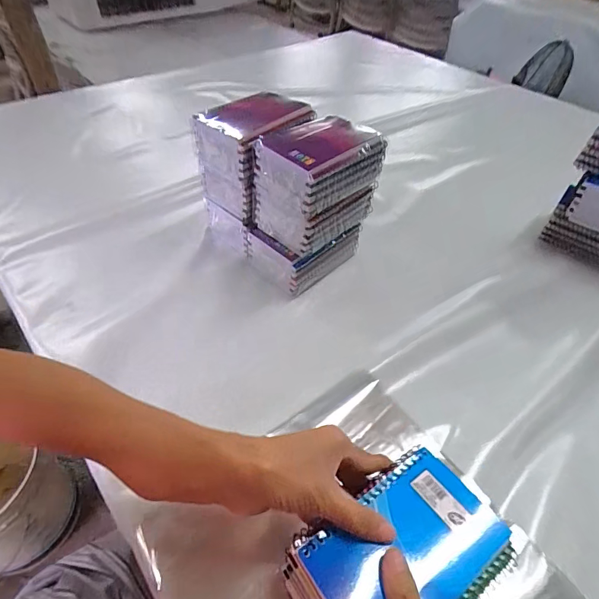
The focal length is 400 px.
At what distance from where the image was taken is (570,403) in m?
0.42

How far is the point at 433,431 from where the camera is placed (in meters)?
0.40

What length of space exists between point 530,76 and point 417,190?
0.99 m

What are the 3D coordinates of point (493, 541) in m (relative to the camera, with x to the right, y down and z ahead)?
(0.132, 0.165, 0.272)

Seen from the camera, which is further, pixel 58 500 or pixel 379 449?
pixel 58 500

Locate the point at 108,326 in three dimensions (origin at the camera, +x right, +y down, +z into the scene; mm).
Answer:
(-229, 32, 477)

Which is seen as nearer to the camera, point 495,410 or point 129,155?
point 495,410

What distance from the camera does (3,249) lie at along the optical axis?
0.58 metres

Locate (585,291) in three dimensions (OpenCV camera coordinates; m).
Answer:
(0.397, -0.011, 0.553)

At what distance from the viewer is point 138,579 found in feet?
1.46

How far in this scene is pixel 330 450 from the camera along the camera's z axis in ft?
0.95

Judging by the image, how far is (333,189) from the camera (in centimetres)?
44.4

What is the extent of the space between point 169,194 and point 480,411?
56.2 centimetres

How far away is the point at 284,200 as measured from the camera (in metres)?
0.45

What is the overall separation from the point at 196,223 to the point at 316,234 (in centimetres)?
23.6

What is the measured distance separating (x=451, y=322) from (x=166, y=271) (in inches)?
15.41

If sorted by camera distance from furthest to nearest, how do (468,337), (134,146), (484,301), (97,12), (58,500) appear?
1. (97,12)
2. (58,500)
3. (134,146)
4. (484,301)
5. (468,337)

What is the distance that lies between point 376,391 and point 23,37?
3.652 feet

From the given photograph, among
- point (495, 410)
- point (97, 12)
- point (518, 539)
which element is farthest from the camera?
point (97, 12)

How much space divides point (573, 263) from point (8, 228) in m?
0.87

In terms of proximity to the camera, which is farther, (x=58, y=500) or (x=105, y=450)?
(x=58, y=500)

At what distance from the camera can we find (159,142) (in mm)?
825

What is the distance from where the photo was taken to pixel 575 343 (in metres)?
0.48
